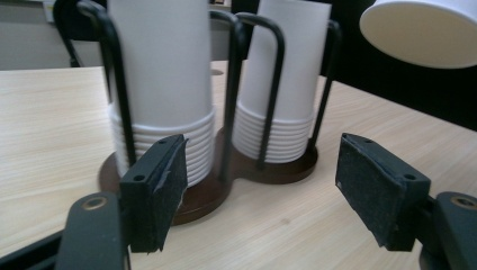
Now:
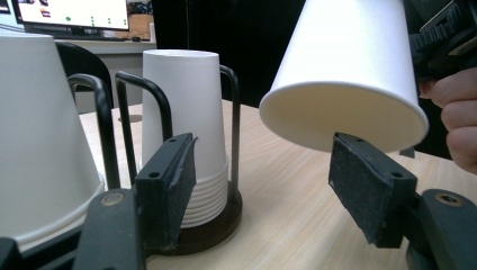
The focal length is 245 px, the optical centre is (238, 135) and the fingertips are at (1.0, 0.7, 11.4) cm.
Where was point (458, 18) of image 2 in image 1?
out of view
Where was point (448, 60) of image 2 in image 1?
out of view
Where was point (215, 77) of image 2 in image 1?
[323, 26]
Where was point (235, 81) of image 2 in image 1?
[339, 34]
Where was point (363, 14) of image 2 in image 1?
out of view
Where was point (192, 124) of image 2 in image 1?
[296, 67]
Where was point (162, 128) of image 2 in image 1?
[274, 66]
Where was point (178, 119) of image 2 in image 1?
[285, 61]
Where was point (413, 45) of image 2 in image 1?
out of view
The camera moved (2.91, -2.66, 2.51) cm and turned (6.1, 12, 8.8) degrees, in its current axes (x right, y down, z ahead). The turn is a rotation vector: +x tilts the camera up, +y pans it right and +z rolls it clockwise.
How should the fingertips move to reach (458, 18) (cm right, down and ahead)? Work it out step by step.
In image 1: out of view, so can't triangulate
Depth by eye: about 15.3 cm
Right of the camera = (x - centre x) * depth / focal length = (458 - 238) * 15.3 / 245 = 13.7 cm
Down from the camera = (y - centre y) * depth / focal length = (18 - 135) * 15.3 / 245 = -7.3 cm
From the fingertips = (right, down, depth) - fingertips = (13.7, -7.3, 15.3) - (1.0, 0.7, 11.4) = (12.7, -8.0, 3.9) cm
Between the fingers? no
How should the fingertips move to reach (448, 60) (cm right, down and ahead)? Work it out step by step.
In image 1: out of view, so can't triangulate
Depth by eye: about 16.6 cm
Right of the camera: about 14.4 cm
Down from the camera: about -5.1 cm
From the fingertips = (right, down, depth) - fingertips = (14.4, -5.1, 16.6) - (1.0, 0.7, 11.4) = (13.4, -5.8, 5.2) cm
Between the fingers? no
